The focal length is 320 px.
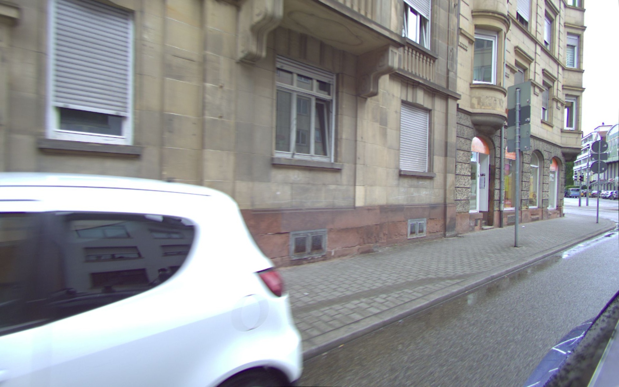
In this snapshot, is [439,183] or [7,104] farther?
[439,183]

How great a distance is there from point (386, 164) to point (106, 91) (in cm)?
565

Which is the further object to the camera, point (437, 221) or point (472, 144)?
point (472, 144)

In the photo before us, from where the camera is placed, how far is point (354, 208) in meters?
6.60

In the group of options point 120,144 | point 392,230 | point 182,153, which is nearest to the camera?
point 120,144

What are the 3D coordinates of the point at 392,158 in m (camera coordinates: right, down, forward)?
(2.14, -0.73, 7.83)

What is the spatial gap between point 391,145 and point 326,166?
8.06 feet

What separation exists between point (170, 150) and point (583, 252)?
380 inches

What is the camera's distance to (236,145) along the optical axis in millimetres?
4929

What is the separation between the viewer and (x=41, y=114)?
366 cm

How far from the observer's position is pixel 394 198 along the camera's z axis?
7.85 metres

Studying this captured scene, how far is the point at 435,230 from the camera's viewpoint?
355 inches

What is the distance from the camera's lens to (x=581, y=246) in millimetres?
8659

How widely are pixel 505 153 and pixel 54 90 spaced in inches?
522

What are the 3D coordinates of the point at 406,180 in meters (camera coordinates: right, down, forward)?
(2.59, -0.22, 8.19)

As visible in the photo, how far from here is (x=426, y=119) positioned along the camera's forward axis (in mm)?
9015

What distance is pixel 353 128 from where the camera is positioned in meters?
6.59

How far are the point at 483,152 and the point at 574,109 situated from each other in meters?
11.6

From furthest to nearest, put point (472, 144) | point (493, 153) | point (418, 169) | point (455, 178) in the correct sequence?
point (493, 153)
point (472, 144)
point (455, 178)
point (418, 169)

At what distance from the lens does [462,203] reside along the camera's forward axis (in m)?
10.1

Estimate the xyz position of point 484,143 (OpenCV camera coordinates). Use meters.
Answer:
(6.40, -1.59, 11.45)

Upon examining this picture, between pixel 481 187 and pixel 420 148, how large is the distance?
416 centimetres

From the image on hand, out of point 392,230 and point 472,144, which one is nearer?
point 392,230
